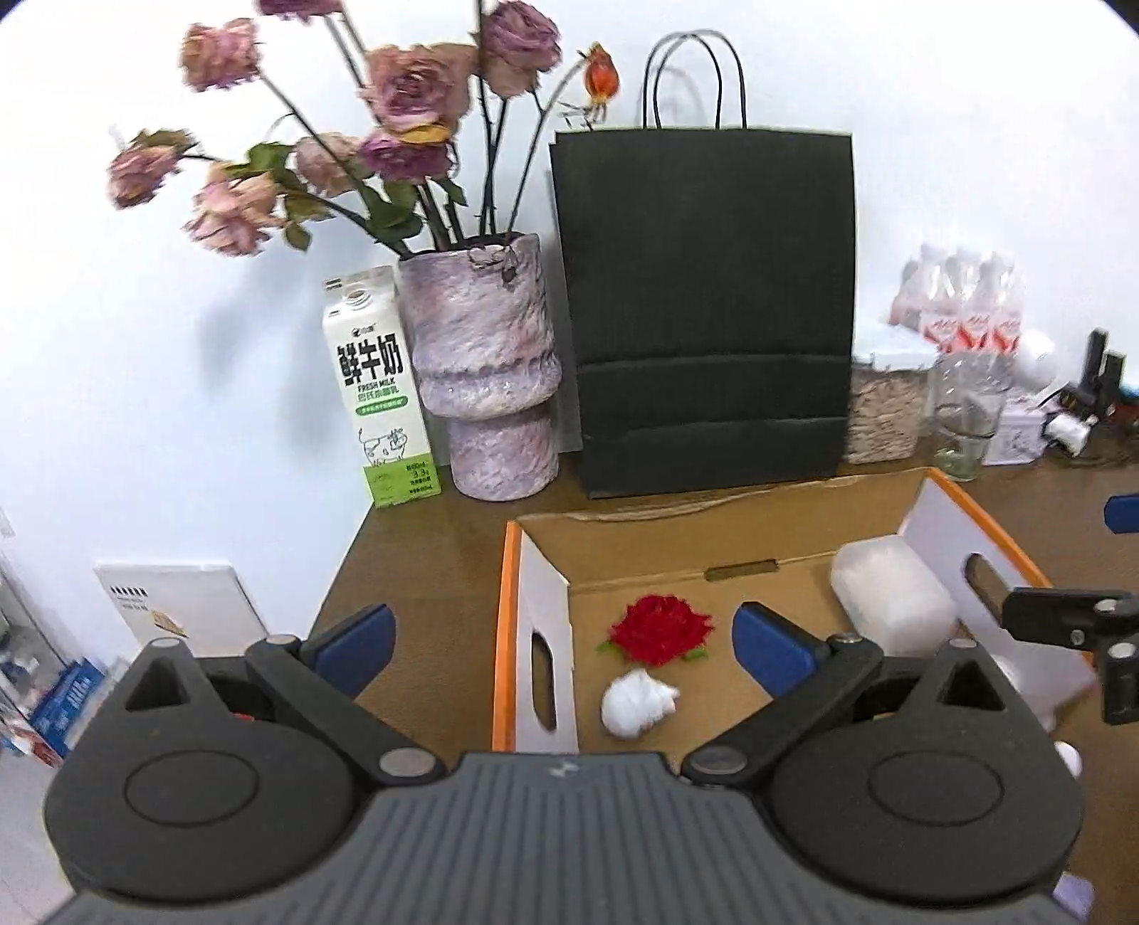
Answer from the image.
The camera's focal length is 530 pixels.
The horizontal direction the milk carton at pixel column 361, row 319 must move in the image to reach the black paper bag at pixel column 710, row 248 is right.
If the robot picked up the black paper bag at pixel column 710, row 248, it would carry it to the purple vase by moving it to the left in the frame.
